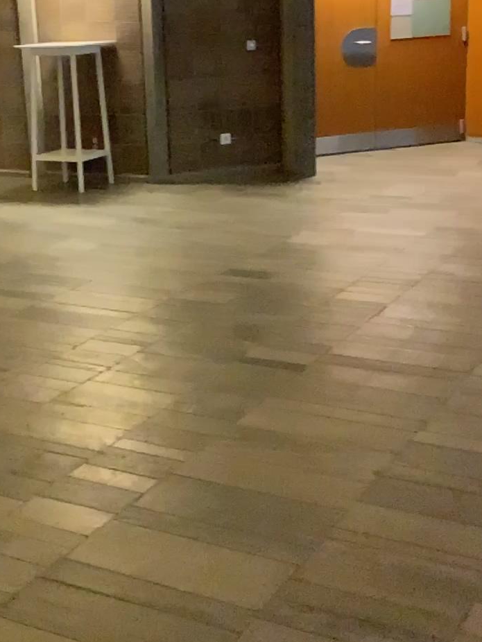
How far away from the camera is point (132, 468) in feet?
11.9

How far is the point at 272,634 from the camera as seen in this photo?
8.88 feet

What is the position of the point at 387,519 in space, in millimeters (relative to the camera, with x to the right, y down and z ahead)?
(419, 574, 3279)

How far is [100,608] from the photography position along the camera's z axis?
2812 mm

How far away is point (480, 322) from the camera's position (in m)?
5.00

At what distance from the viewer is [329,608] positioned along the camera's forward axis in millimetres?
2818

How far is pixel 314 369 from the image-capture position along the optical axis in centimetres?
452

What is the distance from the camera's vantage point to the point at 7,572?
2980 mm

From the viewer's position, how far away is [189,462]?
3.67 m

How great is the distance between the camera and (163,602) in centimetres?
284
